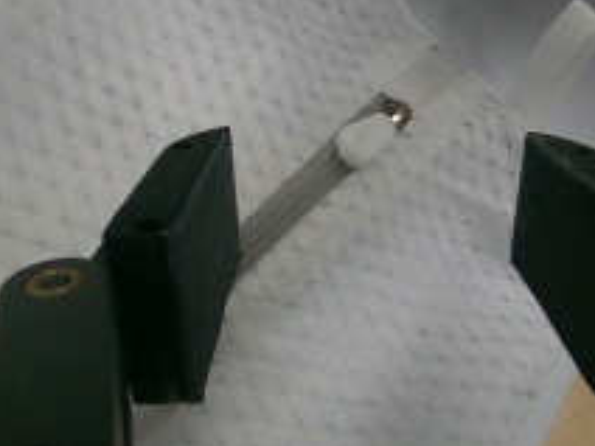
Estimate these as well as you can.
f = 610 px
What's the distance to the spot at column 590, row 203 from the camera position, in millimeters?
It's roughly 86 millimeters from the lens.
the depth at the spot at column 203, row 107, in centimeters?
Maybe 15 centimeters.
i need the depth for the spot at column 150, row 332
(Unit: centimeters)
I'd say 8 centimeters.
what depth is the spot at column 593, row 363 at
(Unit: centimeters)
It's 9 centimeters away.
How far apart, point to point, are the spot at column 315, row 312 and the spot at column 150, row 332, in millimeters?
~69 millimeters
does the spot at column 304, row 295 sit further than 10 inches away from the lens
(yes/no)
no
